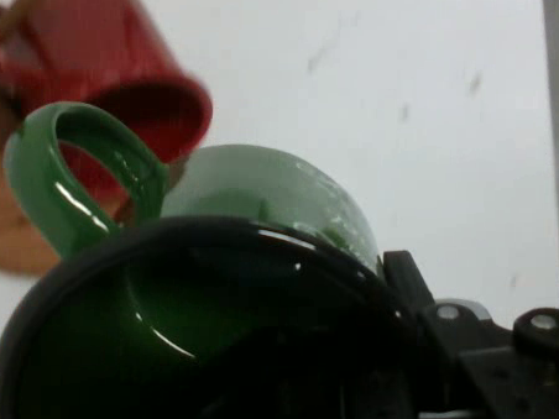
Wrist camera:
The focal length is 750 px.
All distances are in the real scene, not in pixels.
The segment joining the spot at pixel (427,115) and the spot at pixel (36,12) has a length of two hundred thirty-five millimetres.
From the lens, the spot at pixel (508,114) is about four hundred fifty-nine millimetres away.
The range from the camera to the spot at pixel (36,12) is three hundred sixty millimetres.
The spot at pixel (3,205) lies at roughly four hundred fifty-two millimetres from the camera.
Of the spot at pixel (427,115) and the spot at pixel (69,11), the camera is closer to the spot at pixel (69,11).
The depth of the spot at pixel (470,171) is four hundred forty-eight millimetres.
Measured point to point, the spot at pixel (470,171) and the spot at pixel (508,114) are forty-four millimetres apart.
